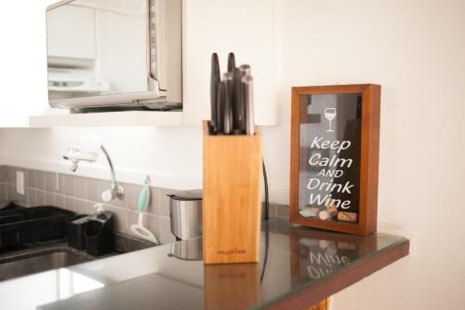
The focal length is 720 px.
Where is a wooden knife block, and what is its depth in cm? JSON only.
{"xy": [232, 197], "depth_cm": 141.6}
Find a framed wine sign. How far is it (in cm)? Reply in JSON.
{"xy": [336, 158], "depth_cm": 164.9}
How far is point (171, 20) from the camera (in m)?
1.708
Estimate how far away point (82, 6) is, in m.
1.911
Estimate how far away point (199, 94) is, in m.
1.722
